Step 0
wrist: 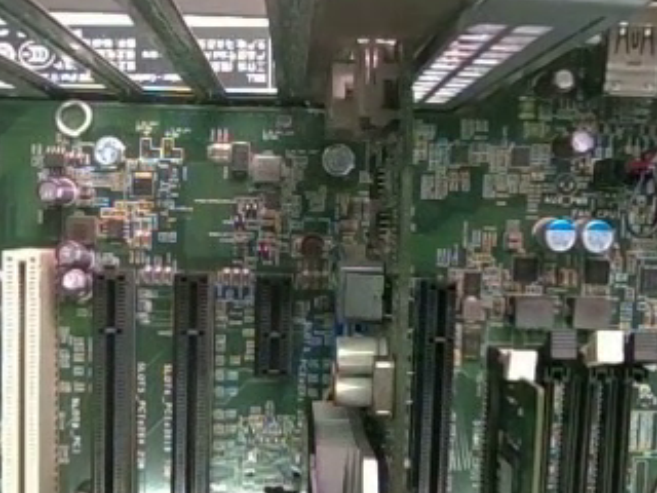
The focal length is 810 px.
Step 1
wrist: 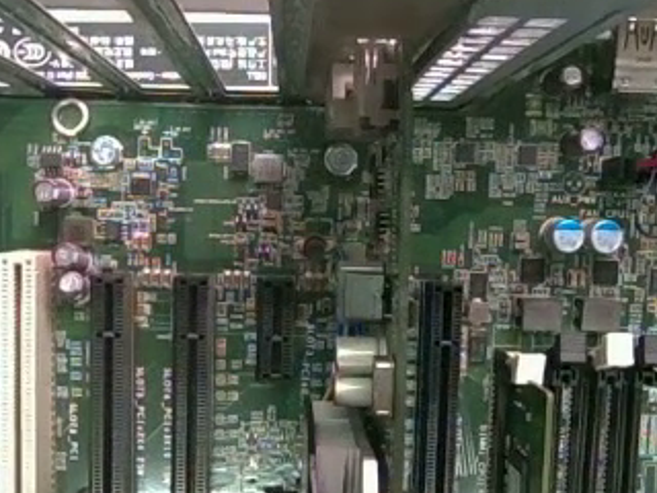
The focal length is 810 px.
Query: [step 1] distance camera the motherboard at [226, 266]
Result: It's roughly 0.203 metres from the lens.
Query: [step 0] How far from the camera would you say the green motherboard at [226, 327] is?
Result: The camera is 0.208 metres from the green motherboard at [226, 327].
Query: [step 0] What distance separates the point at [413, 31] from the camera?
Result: About 0.127 metres.
